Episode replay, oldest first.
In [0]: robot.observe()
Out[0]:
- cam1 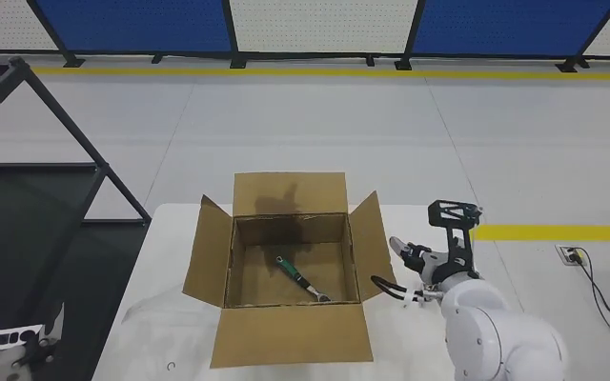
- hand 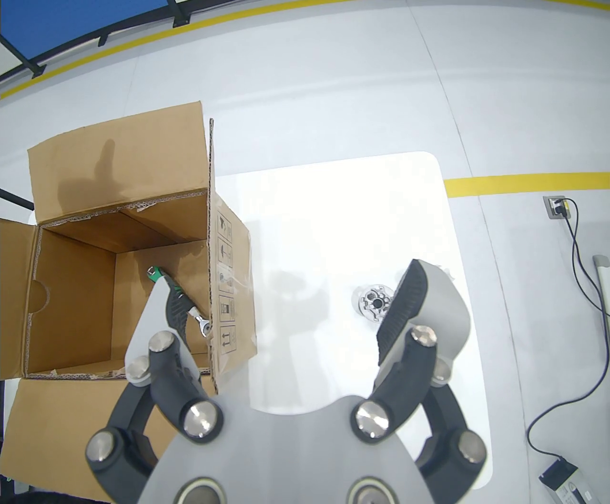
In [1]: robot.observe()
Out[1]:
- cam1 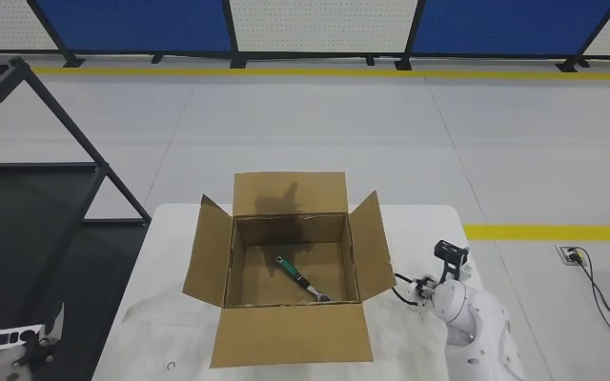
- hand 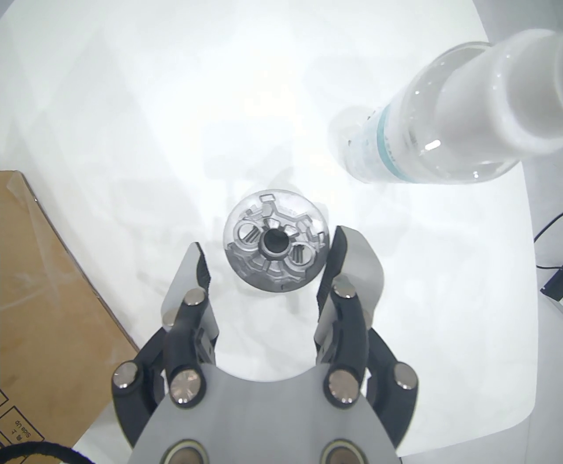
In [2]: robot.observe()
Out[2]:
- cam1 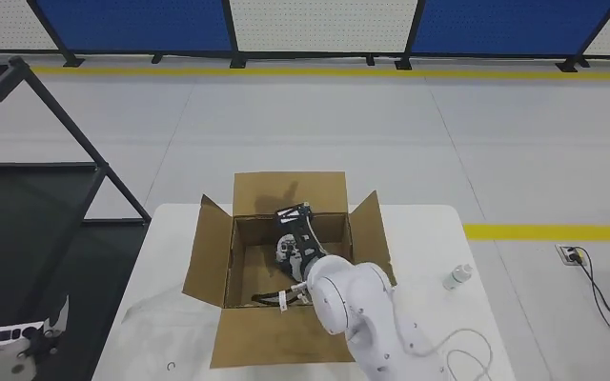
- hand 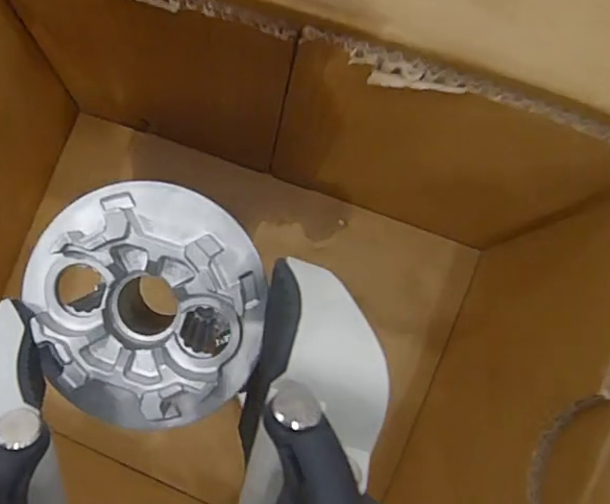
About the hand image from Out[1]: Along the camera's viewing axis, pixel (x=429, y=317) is 16.9 centimeters out.
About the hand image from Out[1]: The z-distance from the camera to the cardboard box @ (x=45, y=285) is 17.7 centimeters.
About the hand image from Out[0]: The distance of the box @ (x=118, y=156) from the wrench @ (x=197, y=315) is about 27.9 centimeters.
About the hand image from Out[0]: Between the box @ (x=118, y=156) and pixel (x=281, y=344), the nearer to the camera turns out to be the box @ (x=118, y=156).
